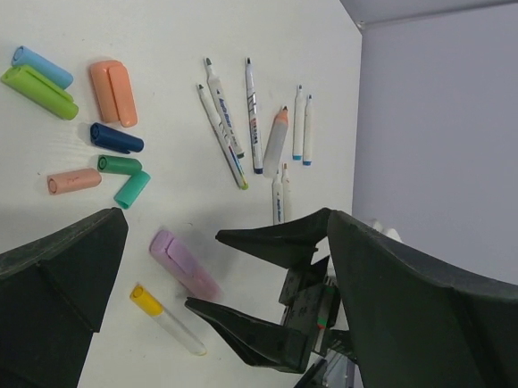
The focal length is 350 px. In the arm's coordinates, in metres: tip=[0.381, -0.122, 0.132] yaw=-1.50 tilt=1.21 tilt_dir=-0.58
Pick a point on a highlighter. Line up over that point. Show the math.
Highlighter: at (170, 252)
Spot straight below the gripper: (59, 196)
Error right in the picture ≈ 0.086 m
Error up in the picture ≈ -0.052 m
Picture right, in the arm's axes = (cos(yaw), sin(yaw)) = (cos(-1.50), sin(-1.50)) = (0.071, -0.997)
Picture up, in the arm's axes = (-sin(yaw), cos(yaw)) = (0.997, 0.071)
Move = error right × picture right + error up × picture up = 0.086 × (0.071, -0.997) + (-0.052) × (0.997, 0.071) = (-0.046, -0.089) m
Target = tip + move = (0.381, -0.122) + (-0.046, -0.089) = (0.335, -0.211) m
Distance to move = √((-0.046)² + (-0.089)²) = 0.100 m
Already lined up (within 0.02 m)? 0.100 ≥ 0.02, so no
